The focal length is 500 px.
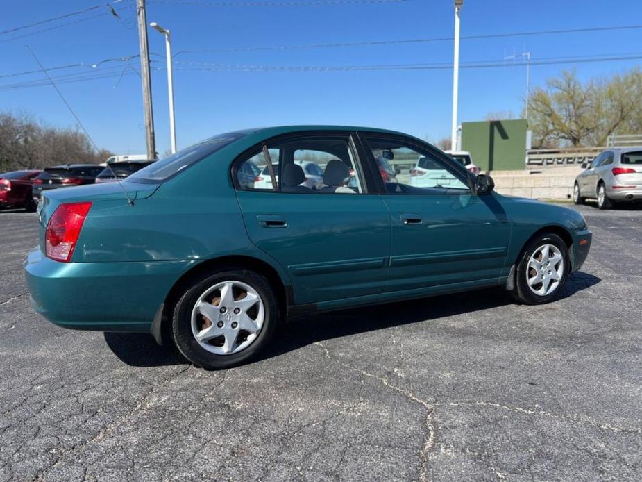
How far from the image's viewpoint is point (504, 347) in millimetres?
3588

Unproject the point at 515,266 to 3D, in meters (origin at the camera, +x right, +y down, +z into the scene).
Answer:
(1.73, 0.23, 4.43)

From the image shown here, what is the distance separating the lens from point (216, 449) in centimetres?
237

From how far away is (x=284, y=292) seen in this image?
3.46 m

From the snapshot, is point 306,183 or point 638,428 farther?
point 306,183

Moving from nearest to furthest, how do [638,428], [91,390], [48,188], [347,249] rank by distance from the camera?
1. [638,428]
2. [91,390]
3. [347,249]
4. [48,188]

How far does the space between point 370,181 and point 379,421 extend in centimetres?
181

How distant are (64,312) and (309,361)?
1.55 m

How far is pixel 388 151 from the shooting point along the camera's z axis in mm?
3986

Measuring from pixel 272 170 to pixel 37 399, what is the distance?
6.59ft

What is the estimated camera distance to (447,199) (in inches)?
157

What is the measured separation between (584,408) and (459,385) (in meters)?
0.67

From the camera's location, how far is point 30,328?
411cm

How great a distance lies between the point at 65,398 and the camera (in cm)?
289

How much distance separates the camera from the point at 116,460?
229cm

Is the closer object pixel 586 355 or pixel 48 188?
pixel 586 355

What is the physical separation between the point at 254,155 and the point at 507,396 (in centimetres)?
220

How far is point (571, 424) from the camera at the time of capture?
8.38ft

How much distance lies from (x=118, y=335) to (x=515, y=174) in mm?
18877

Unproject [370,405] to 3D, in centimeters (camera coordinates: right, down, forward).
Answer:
(28, 92, 276)

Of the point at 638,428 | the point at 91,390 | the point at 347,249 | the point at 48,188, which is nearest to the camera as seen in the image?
the point at 638,428

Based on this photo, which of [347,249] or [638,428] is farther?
[347,249]

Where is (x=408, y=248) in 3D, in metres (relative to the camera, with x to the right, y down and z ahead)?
(0.66, 0.06, 3.77)
